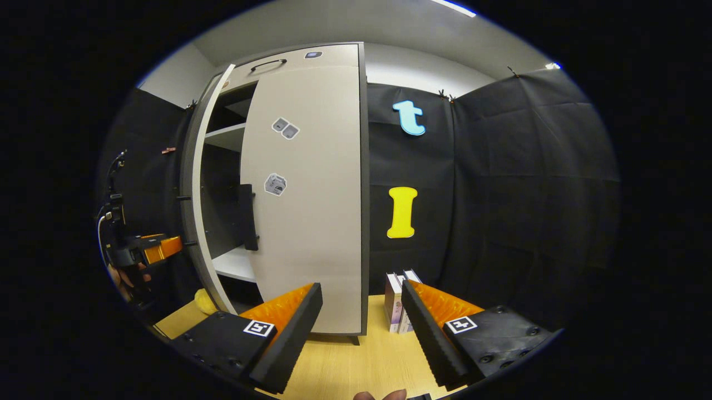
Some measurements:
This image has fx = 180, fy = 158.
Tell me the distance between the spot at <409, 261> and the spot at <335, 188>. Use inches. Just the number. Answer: 36.5
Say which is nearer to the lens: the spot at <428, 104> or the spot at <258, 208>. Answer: spot at <258, 208>
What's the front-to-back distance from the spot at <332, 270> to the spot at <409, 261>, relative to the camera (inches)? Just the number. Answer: 27.5
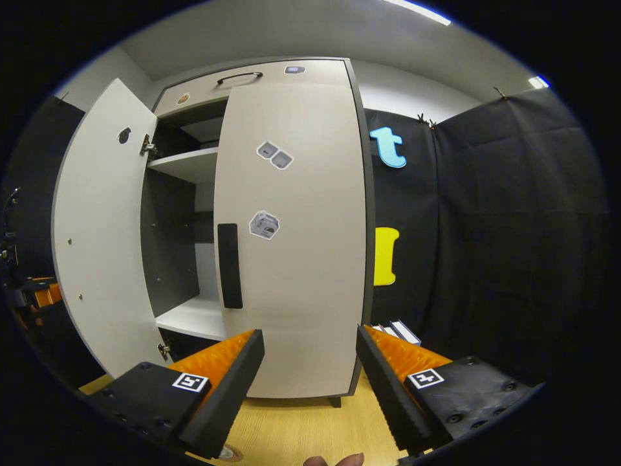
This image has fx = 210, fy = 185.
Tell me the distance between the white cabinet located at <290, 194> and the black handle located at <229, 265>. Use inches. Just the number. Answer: 6.6
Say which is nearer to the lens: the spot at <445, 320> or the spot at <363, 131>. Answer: spot at <363, 131>
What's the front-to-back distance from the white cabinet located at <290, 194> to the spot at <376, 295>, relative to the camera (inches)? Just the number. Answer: 26.6
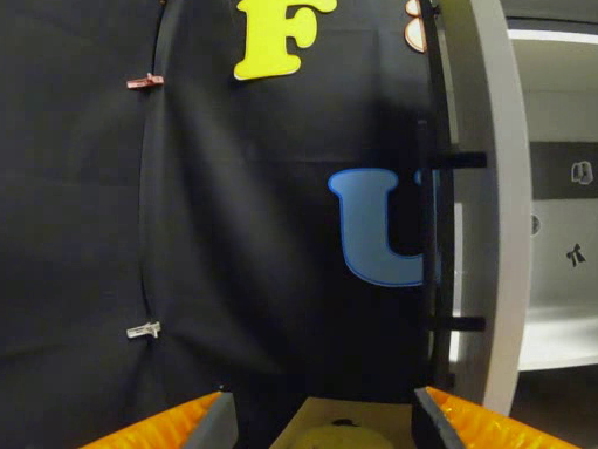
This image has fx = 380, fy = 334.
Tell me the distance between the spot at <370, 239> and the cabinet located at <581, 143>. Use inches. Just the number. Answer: 20.8
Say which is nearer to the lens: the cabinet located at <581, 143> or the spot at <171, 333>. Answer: cabinet located at <581, 143>
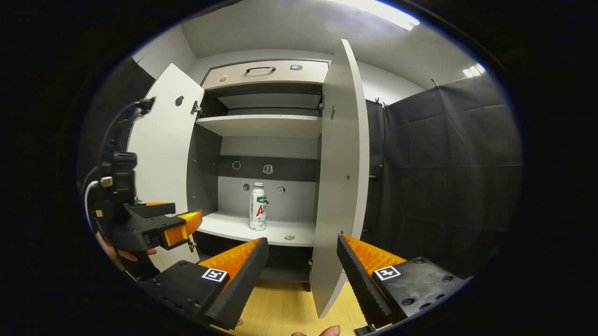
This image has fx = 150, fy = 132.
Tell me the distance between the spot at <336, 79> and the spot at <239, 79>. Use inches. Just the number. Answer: 14.2
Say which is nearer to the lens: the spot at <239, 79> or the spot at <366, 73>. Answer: spot at <239, 79>
